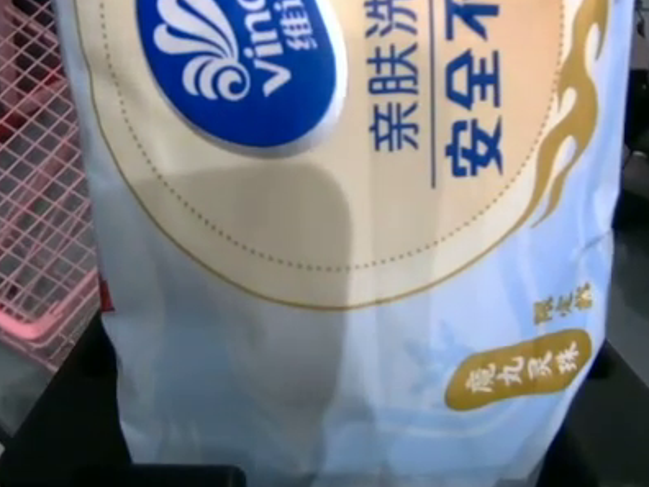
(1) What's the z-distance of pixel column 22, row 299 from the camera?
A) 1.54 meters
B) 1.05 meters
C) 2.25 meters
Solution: B
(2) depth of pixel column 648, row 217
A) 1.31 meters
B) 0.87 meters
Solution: A
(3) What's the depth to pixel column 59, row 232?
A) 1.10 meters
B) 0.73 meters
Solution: A
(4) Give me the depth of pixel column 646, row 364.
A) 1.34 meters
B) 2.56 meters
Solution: A
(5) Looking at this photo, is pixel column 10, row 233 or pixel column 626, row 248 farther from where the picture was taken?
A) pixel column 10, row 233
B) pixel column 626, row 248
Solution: B
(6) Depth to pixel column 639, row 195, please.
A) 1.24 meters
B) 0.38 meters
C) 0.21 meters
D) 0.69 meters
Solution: A
